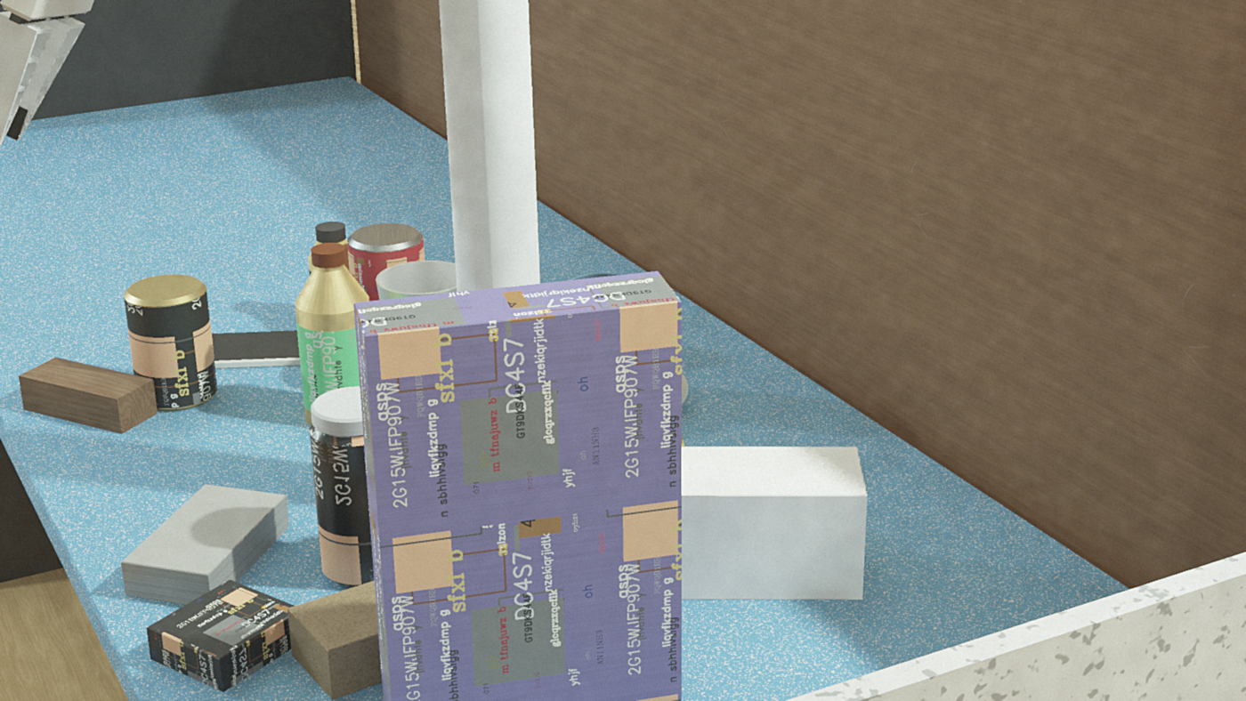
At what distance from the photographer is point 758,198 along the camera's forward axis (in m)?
1.817

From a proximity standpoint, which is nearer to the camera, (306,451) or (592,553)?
(592,553)

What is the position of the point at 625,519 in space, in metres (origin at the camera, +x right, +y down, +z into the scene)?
(0.001, 0.109, 1.194)

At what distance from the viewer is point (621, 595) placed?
1216 mm

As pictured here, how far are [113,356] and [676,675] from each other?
812mm

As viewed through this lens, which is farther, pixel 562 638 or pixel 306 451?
pixel 306 451

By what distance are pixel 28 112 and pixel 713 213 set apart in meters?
0.720

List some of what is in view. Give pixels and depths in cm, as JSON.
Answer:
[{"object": "can", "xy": [172, 339], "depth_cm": 166.9}]

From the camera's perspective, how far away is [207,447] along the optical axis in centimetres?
163.0

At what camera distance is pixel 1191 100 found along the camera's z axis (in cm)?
126.7

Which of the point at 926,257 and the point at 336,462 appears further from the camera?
the point at 926,257

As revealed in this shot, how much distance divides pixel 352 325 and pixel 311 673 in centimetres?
41.7

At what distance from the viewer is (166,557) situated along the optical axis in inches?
54.77

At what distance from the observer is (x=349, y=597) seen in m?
1.314

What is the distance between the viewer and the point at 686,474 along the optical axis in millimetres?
1377

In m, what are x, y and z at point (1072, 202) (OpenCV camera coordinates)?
(0.341, -0.112, 1.398)

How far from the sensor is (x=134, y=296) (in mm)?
1666

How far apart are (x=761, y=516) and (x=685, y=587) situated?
0.082 metres
